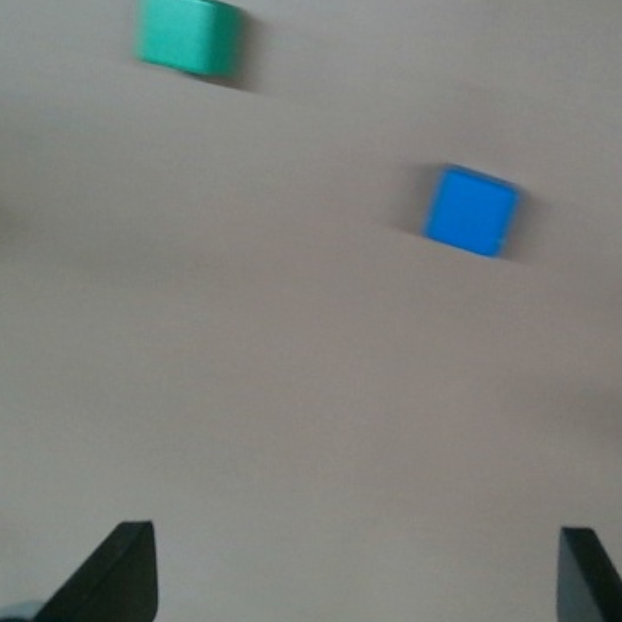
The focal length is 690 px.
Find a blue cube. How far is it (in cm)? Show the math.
Position in the image: (472, 211)
Opposite edges: (433, 198), (512, 225)
Apparent span = sqrt((512 - 433)**2 + (225 - 198)**2) = 83 px
Real span ~ 5.7 cm
Depth = focal length * real span / apparent span = 690 * 5.7 / 83 = 47.4 cm
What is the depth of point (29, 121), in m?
0.546
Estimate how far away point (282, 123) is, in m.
0.517
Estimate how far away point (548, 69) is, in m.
0.479
